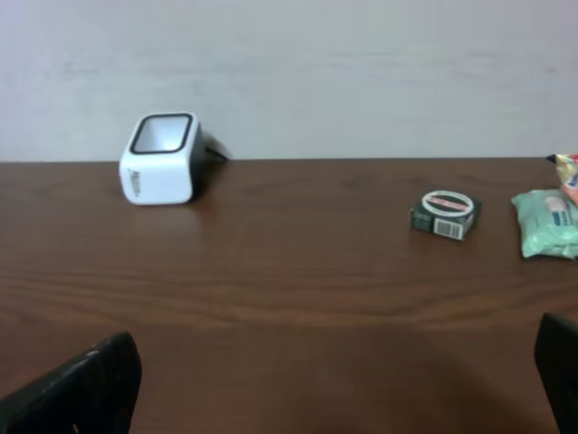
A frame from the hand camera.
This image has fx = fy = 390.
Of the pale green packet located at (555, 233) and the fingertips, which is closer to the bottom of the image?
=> The fingertips.
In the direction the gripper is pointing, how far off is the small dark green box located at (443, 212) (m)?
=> 0.320 metres.
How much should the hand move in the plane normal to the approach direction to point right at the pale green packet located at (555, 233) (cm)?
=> Right by 22.2 centimetres, down by 10.2 centimetres.
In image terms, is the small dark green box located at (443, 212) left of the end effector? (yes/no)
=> No.
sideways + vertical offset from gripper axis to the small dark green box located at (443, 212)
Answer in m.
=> Right by 0.126 metres, down by 0.104 metres.
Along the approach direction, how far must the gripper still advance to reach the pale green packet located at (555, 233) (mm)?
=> 267 millimetres.
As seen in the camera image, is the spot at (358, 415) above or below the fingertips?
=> Below.
